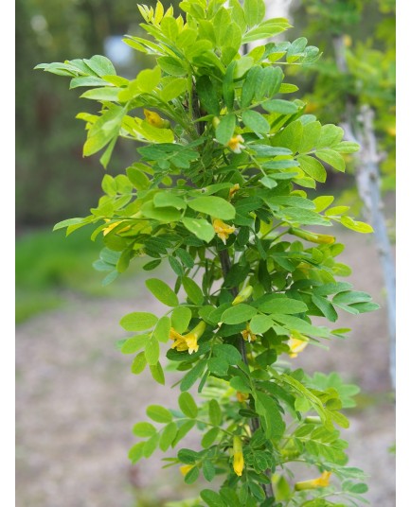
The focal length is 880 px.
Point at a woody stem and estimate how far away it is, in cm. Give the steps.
Pixel: (243, 356)
Endpoints: (223, 250), (272, 498)
Size in the image = sqrt((272 - 223)**2 + (498 - 250)**2) = 253 px
Real size ~ 14.2 cm
Distance from the camera = focal length * real size / size in the image = 880 * 14.2 / 253 = 49.4 cm
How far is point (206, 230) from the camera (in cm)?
40.4
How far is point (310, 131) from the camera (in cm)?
46.0
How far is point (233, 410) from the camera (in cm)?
54.5
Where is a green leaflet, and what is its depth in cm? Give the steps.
Pixel: (162, 291)
Endpoints: (146, 280), (177, 305)
Size in the image = sqrt((177 - 146)**2 + (305 - 280)**2) = 40 px
Real size ~ 2.1 cm
Distance from the camera = focal length * real size / size in the image = 880 * 2.1 / 40 = 46.2 cm
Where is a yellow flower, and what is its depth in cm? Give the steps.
Pixel: (238, 456)
Endpoints: (236, 436), (239, 476)
Size in the image = sqrt((239 - 236)**2 + (476 - 436)**2) = 40 px
Real size ~ 2.2 cm
Distance from the camera = focal length * real size / size in the image = 880 * 2.2 / 40 = 48.4 cm
